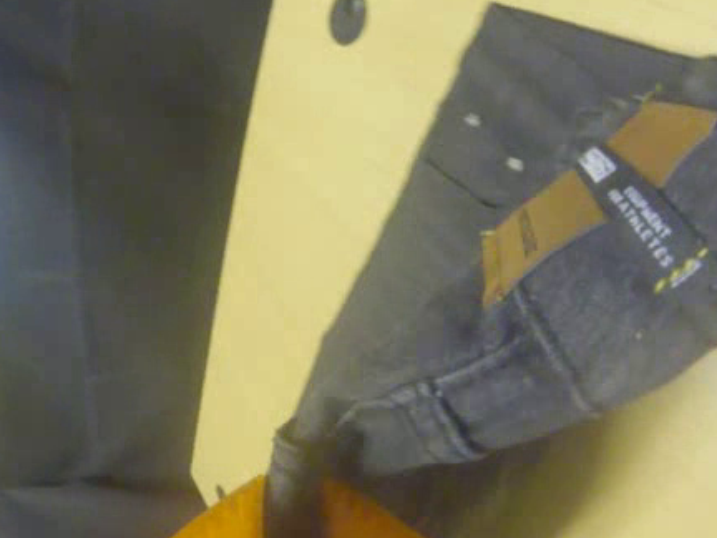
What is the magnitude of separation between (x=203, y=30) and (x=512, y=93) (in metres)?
0.501

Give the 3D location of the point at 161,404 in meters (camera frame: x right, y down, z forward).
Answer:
(-0.471, 0.380, 1.188)

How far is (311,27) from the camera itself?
492 mm

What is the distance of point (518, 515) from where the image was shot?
324 mm

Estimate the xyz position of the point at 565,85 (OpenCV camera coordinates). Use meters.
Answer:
(0.121, -0.116, 0.269)

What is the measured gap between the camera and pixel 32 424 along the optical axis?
1025 millimetres

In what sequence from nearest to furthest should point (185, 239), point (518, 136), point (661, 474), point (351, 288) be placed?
point (661, 474) → point (518, 136) → point (351, 288) → point (185, 239)

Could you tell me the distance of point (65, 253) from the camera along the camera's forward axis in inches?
29.55

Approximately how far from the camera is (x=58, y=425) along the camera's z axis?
107.2 centimetres

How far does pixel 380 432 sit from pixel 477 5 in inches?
12.74

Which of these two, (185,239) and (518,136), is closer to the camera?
(518,136)

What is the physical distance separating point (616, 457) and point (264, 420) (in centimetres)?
54.6

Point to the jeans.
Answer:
(616,288)

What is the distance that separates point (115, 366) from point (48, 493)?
0.772m

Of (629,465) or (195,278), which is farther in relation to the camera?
(195,278)

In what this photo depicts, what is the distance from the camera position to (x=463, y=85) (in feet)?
1.103

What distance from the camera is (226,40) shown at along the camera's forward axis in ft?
2.138

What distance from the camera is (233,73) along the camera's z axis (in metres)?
0.693
